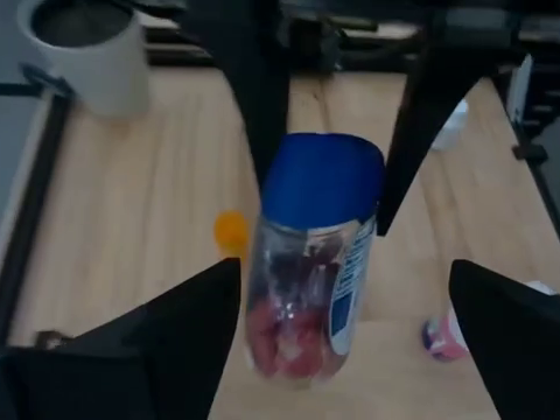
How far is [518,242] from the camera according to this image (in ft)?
1.726

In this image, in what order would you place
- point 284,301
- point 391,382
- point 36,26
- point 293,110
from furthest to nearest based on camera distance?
point 293,110, point 36,26, point 391,382, point 284,301

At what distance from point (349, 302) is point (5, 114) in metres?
1.941

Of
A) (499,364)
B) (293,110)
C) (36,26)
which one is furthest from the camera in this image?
(293,110)

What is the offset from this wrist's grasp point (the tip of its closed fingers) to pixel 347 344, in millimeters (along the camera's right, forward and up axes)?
(5, 39, -33)

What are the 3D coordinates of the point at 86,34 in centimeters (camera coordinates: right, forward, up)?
(-24.4, 50.6, 22.3)

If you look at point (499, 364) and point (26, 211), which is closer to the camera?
point (499, 364)

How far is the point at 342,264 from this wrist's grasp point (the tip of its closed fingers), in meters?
0.020

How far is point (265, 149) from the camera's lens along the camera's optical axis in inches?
5.83

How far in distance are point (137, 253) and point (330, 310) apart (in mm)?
414

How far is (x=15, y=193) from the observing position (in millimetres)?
519

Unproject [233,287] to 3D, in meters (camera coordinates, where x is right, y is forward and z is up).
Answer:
(-0.011, 0.098, -0.020)

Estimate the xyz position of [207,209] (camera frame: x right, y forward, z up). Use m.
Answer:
(-0.098, 0.530, 0.001)

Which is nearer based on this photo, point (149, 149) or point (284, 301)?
point (284, 301)

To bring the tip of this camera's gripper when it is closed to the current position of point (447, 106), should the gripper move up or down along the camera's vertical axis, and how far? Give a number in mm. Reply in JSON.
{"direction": "up", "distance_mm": 56}

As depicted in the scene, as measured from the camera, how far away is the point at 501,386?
0.080 metres

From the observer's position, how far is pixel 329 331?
0.134 m

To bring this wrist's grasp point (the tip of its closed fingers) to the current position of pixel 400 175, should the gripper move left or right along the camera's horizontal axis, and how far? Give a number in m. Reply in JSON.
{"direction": "right", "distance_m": 0.025}

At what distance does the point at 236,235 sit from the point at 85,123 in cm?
32.0

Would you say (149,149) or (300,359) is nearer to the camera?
(300,359)

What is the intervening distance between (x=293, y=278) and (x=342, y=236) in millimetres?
22

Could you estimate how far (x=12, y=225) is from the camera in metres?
0.490

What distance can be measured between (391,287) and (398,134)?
0.385m

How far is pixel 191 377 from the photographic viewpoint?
0.074 meters

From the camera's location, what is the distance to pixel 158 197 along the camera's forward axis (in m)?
0.535

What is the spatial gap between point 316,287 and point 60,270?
1.478ft

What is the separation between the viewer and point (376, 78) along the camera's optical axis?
669 mm
